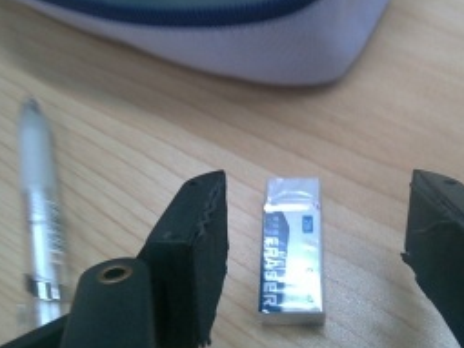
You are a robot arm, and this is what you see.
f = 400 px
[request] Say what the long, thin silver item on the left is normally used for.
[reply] Writing
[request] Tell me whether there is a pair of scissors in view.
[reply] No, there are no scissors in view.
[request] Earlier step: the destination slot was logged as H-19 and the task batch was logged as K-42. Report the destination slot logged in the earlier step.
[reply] The destination slot was logged as H-19.
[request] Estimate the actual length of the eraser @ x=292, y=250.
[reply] 4.4 cm.
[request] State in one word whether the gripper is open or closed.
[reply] Open
